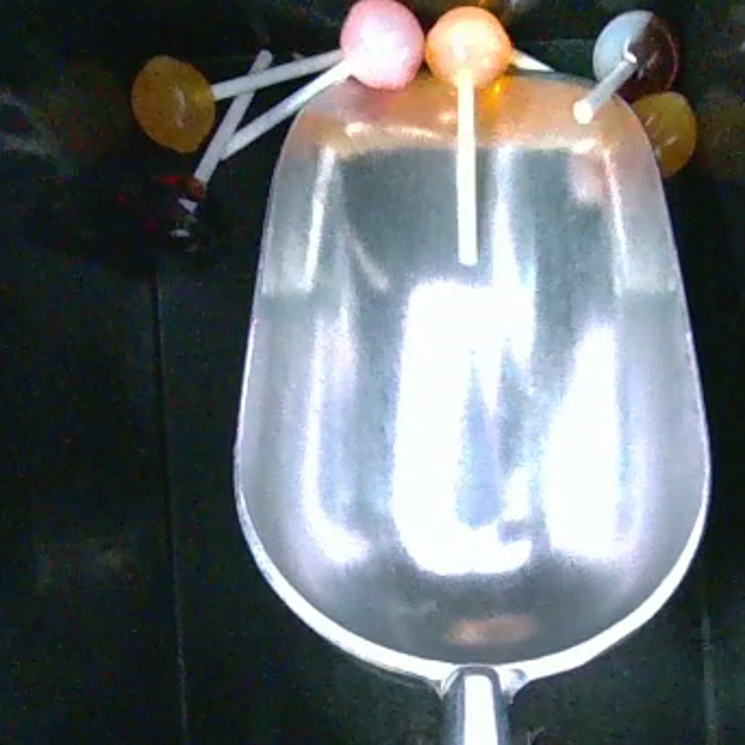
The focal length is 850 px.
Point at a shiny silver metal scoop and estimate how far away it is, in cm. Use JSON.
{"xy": [474, 442], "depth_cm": 11.5}
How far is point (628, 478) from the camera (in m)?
0.11
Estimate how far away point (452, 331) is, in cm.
12.0
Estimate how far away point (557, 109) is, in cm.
12.9
